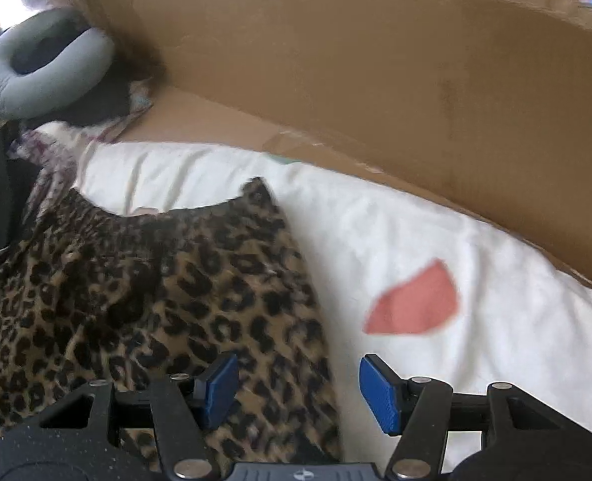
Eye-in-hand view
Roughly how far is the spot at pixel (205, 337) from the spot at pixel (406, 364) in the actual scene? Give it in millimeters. 150
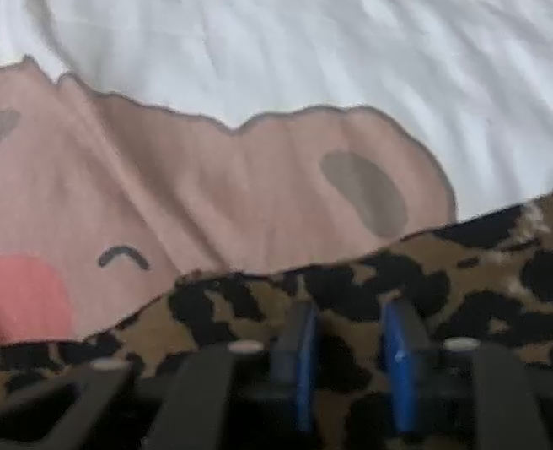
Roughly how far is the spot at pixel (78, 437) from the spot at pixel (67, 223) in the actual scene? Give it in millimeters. 105
